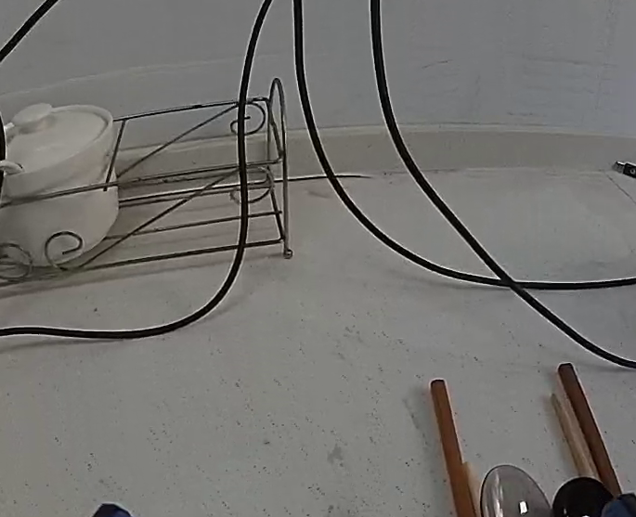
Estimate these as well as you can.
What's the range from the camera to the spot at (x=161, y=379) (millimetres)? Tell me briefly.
Around 279 mm.

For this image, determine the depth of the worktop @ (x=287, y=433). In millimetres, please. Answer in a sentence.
The depth is 252 mm.

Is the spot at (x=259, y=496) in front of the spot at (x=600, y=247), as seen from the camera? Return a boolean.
true

